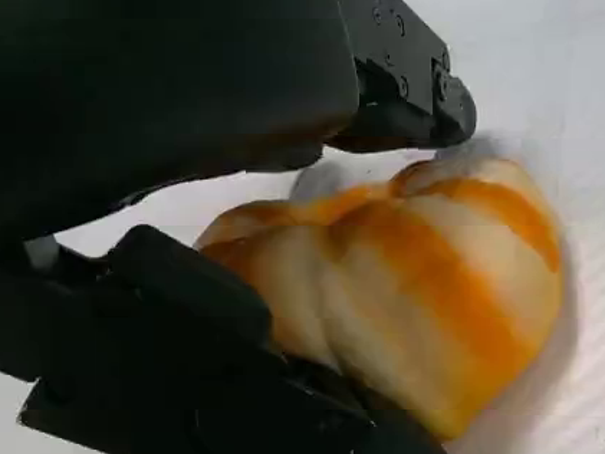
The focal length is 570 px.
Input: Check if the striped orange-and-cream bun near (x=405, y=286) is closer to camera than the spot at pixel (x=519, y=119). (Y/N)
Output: Y.
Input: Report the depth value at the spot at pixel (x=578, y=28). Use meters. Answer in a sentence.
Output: The depth of the spot at pixel (x=578, y=28) is 0.207 m.
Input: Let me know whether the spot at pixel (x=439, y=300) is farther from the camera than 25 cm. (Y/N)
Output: N.
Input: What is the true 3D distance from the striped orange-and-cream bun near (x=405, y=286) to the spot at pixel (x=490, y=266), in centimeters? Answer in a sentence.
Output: The spot at pixel (x=490, y=266) lies at a distance from the striped orange-and-cream bun near (x=405, y=286) of about 1.9 cm.
